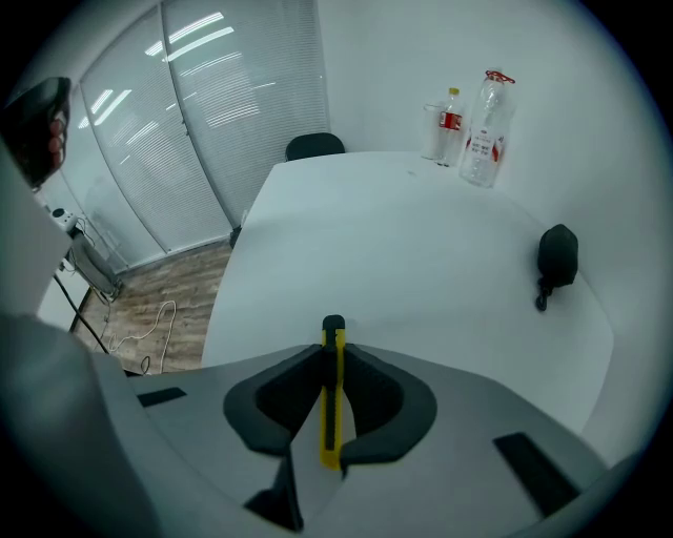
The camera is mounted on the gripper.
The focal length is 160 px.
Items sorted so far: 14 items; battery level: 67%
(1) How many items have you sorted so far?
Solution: 14 items
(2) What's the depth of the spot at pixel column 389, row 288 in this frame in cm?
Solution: around 15.2 cm
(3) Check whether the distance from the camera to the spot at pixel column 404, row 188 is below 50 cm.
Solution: yes
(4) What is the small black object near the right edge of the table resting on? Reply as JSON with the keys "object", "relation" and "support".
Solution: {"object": "small black object", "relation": "on", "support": "white table"}
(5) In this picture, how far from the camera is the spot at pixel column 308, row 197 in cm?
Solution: around 29.2 cm
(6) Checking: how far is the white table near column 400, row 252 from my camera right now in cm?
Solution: around 18.1 cm
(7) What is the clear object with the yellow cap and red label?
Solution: A plastic bottle
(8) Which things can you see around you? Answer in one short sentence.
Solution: I can see a white table, clear bottles, a small black object, a yellow and black tool in the gripper, a dark chair, cables on the floor and glass panels with blinds.
